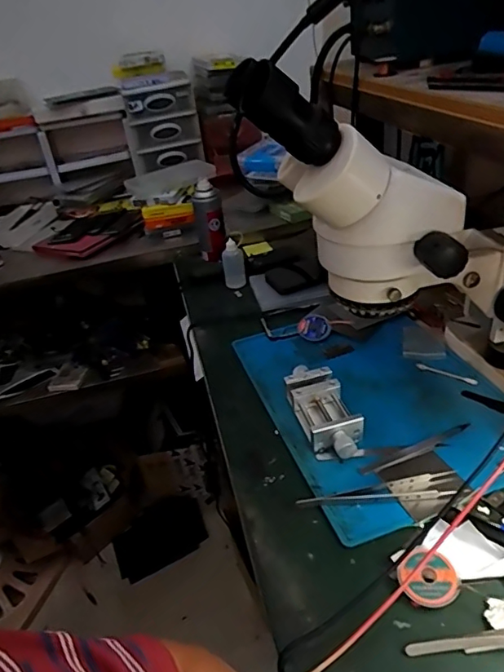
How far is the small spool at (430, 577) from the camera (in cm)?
38.7
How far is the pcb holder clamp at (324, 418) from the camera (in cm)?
54.6
